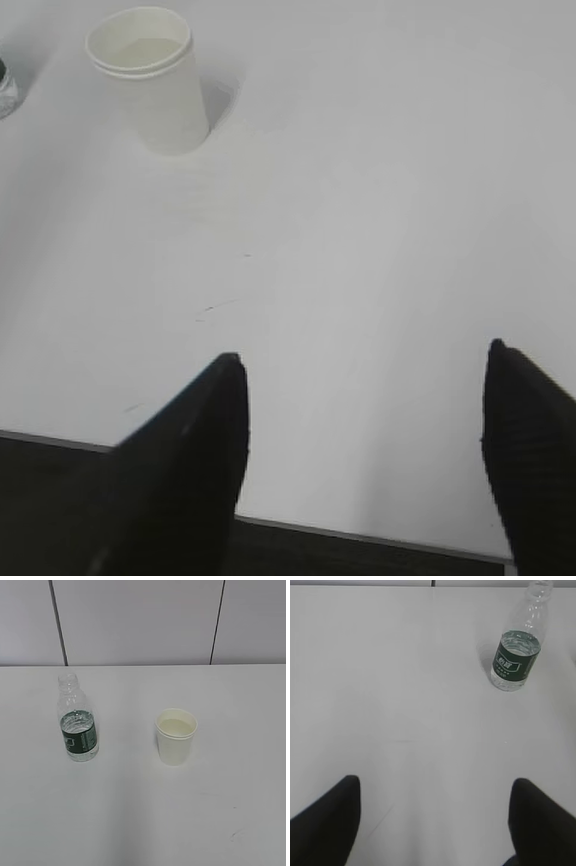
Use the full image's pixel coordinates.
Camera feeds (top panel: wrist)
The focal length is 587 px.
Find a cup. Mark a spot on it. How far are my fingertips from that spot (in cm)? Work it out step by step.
Where the fingertips would meet: at (365, 389), depth: about 12.1 cm
Cup: at (148, 77), depth: about 40.1 cm
Forward = object depth - fingertip depth = 40.1 - 12.1 = 28.0 cm
Right of the fingertips: about -15.0 cm
Down from the fingertips: about -15.3 cm
Distance = sqrt(forward^2 + right^2 + down^2) = sqrt(28.0^2 + (-15.0)^2 + (-15.3)^2) = 35.3 cm
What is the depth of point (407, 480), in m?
0.327
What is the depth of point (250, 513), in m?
0.322
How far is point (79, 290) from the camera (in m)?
0.412
